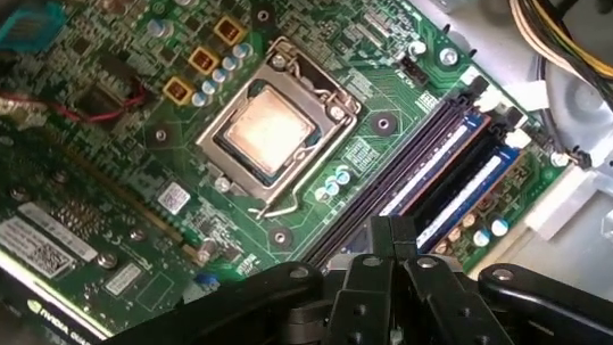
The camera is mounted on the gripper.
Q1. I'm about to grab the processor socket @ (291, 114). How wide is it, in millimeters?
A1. ~66 millimeters.

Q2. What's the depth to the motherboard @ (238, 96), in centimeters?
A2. ~20.8 centimeters.

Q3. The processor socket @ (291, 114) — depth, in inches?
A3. ~8.2 inches.

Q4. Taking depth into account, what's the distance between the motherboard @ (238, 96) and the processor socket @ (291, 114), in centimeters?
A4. ~2.6 centimeters.

